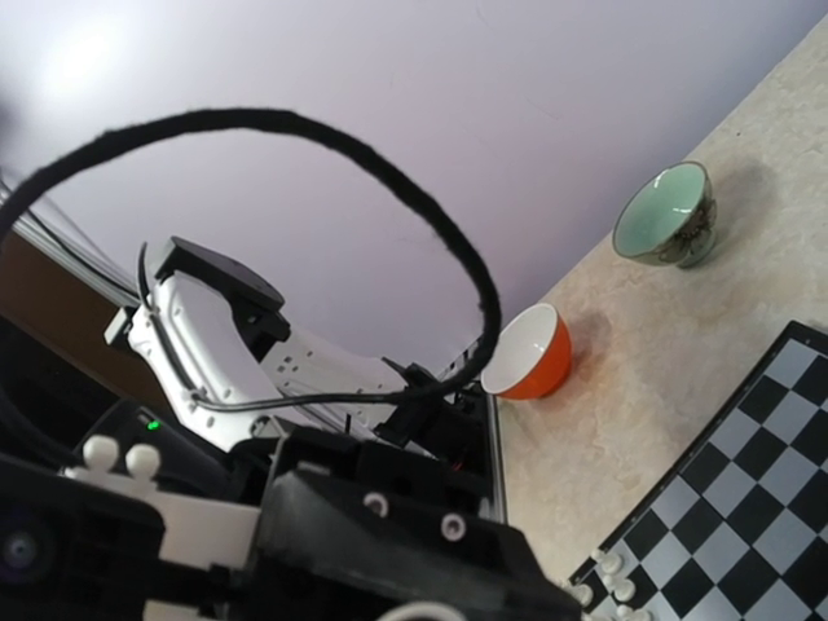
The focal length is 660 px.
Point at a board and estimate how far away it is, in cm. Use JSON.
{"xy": [726, 542], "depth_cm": 38.3}
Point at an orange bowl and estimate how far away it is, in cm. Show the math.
Position in the image: (531, 335)
Opposite edges: (513, 399), (555, 311)
Apparent span = √((555 − 513)² + (399 − 311)²) = 98 px
Real span ≈ 10.4 cm
Distance from the camera = focal length × real span ÷ apparent span = 660 × 10.4 ÷ 98 = 70.0 cm
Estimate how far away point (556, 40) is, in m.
0.751
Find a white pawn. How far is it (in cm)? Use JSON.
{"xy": [611, 562], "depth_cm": 45.2}
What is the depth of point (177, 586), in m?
0.149
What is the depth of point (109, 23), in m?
0.758
